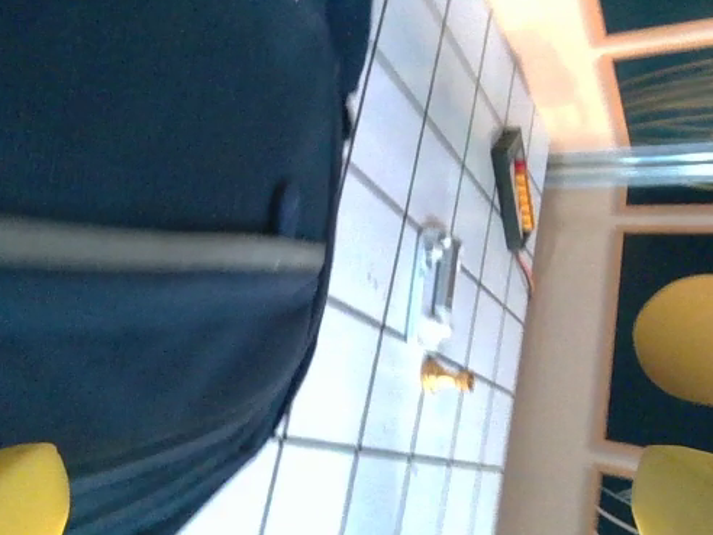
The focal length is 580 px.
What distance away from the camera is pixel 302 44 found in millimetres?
228

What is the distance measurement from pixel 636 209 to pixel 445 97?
0.458 metres

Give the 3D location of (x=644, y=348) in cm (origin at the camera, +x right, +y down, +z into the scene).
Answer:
(39.7, 11.2, 80.0)

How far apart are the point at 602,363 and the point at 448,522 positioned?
1.118 ft

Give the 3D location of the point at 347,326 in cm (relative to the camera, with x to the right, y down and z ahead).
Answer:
(-0.7, 4.5, 43.4)

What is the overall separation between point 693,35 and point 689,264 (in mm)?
321

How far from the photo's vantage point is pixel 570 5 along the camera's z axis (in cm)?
63.2

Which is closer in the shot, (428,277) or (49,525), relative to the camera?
(49,525)

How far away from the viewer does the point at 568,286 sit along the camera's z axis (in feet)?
2.850

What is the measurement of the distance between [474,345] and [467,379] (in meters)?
0.136

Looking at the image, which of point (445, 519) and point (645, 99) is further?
point (645, 99)

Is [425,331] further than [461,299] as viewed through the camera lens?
No

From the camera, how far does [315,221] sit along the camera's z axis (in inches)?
9.29

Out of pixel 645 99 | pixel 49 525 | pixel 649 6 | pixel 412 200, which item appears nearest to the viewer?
pixel 49 525

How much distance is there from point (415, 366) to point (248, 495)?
9.00 inches

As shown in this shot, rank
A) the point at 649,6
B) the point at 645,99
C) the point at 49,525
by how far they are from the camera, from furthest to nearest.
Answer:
the point at 645,99 > the point at 649,6 > the point at 49,525

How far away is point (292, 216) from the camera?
21.7 centimetres

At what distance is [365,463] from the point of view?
466mm

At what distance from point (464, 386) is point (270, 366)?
1.122ft

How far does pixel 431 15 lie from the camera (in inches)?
20.90

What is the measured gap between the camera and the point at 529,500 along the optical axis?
787 mm

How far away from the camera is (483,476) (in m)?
0.707

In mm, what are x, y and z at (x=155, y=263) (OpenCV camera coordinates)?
(-62, -1, 175)
